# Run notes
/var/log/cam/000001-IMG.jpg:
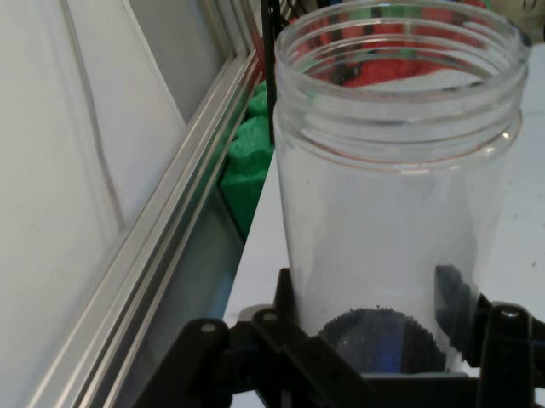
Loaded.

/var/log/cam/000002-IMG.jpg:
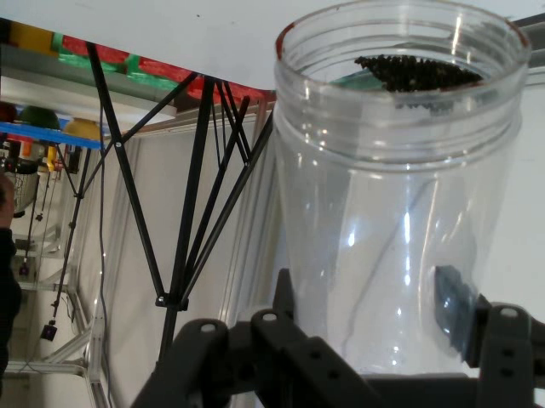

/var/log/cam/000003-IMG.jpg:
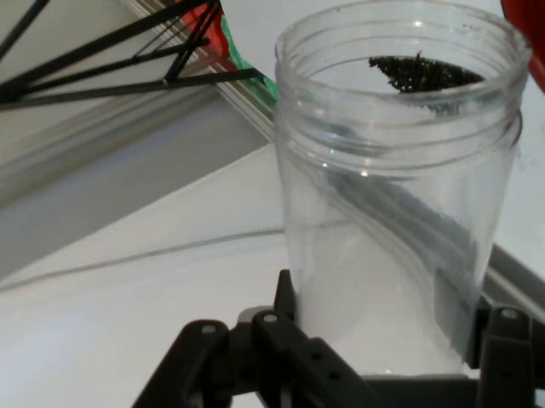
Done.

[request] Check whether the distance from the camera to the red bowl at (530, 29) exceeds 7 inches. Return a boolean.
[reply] True
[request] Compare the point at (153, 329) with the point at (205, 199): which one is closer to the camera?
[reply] The point at (153, 329)
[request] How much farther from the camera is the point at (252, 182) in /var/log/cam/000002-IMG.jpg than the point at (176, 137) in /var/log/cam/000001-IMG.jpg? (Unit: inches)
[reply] 14.1 inches
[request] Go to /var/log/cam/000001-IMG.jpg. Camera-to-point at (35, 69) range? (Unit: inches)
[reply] 22.3 inches
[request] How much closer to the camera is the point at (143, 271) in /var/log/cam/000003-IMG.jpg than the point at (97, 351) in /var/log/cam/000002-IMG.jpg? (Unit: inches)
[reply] 73.7 inches
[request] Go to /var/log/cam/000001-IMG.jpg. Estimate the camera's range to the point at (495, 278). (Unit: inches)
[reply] 15.9 inches
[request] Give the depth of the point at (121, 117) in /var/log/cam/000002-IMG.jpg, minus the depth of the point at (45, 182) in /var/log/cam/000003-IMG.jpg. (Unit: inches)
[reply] 11.1 inches
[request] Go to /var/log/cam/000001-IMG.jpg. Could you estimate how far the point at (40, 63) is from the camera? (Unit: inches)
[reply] 22.6 inches
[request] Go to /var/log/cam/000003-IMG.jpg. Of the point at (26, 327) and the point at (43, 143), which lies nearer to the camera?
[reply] The point at (26, 327)
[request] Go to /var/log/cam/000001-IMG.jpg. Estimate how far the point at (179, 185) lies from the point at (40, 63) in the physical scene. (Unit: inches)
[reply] 8.6 inches
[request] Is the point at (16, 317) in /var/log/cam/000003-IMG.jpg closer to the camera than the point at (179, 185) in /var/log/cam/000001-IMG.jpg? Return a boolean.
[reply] False
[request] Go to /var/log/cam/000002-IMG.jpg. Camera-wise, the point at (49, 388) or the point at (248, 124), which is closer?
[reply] The point at (248, 124)
